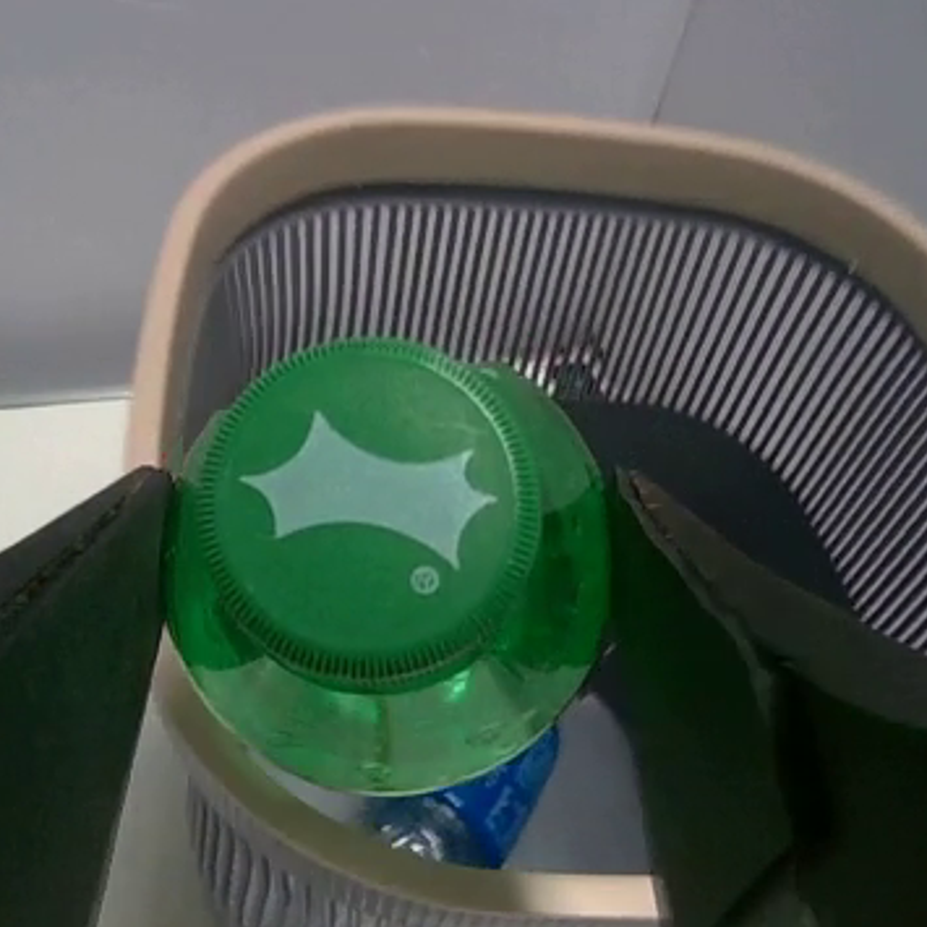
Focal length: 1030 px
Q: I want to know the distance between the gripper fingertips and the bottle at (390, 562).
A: It measures 0.025 m.
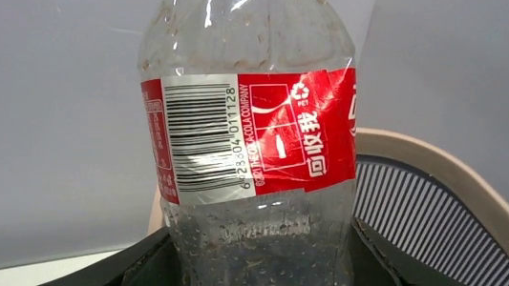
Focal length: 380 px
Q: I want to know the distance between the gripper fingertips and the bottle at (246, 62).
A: It measures 0.065 m.
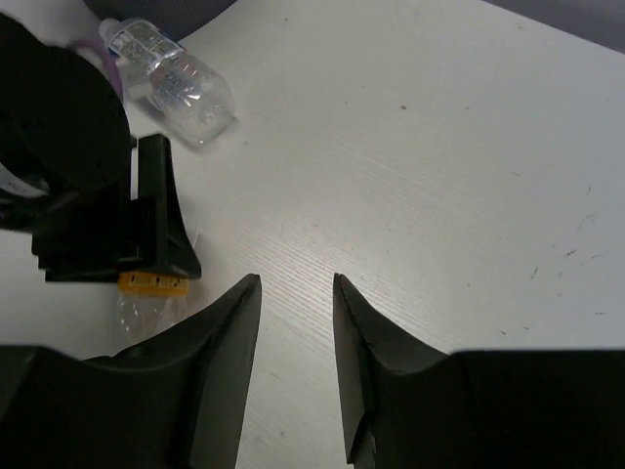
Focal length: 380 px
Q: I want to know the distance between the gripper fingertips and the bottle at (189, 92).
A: It measures 0.324 m.
